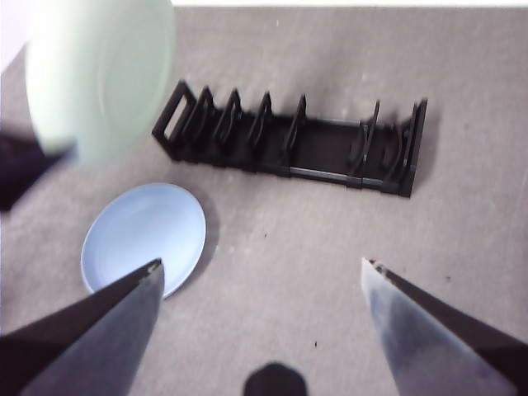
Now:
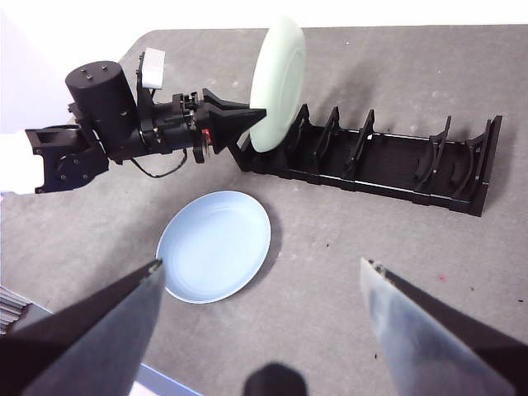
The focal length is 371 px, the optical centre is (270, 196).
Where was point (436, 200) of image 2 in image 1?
[368, 184]
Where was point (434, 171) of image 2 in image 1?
[365, 156]
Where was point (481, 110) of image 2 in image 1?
[408, 93]
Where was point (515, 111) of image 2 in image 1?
[440, 93]
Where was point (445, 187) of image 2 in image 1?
[376, 171]
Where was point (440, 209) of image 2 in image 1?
[372, 192]
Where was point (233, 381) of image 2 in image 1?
[173, 385]
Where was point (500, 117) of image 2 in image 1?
[425, 101]
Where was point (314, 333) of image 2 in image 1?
[255, 327]
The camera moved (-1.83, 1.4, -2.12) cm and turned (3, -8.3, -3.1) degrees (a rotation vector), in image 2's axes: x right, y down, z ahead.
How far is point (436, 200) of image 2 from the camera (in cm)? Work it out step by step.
Match in image 1: (368, 184)
Lens distortion: small
Without the rotation = (368, 184) rotated by (-3, 8.3, 3.1) degrees = (428, 210)
Disparity in y = 210 - 200 = 10 px
Pixels from centre = 210 - 196 = 14 px
Depth = (focal length * move down - pixels from centre * move ahead) / disparity = (371 * 1.4 - 14 * (-2.12)) / 10 = (519.4 - (-29.68)) / 10 = 549.08 / 10 = 54.9 cm
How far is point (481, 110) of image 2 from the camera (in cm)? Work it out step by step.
Match in image 1: (408, 93)
Lens distortion: small
Without the rotation = (408, 93) rotated by (-3, 8.3, 3.1) degrees = (476, 117)
Disparity in y = 117 - 110 = 7 px, too small to triangulate
Estimated depth ~ 61.1 cm
